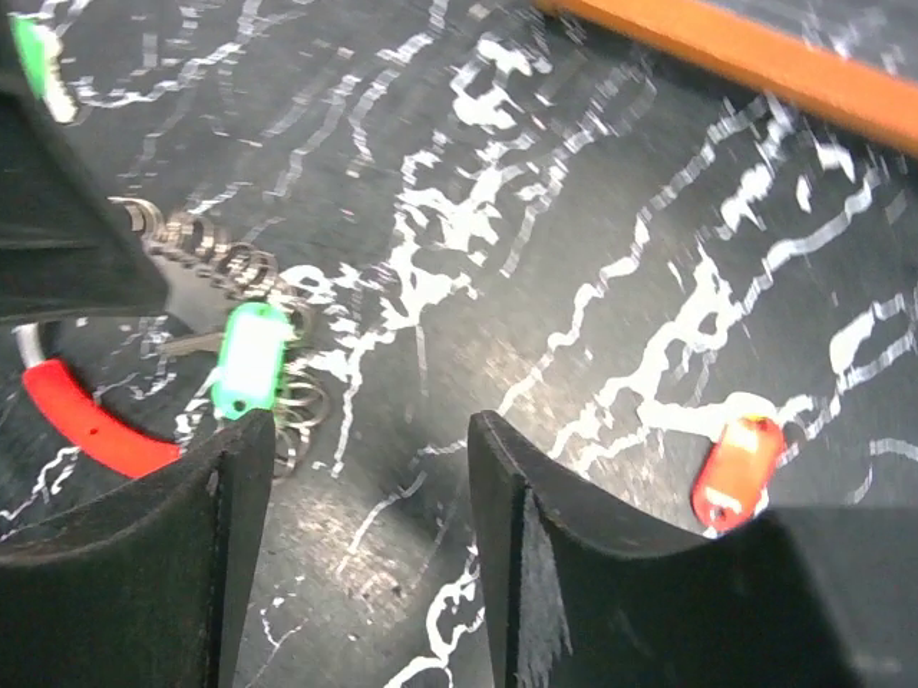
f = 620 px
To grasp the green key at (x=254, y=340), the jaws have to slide left.
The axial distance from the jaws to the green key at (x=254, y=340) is 8 cm.
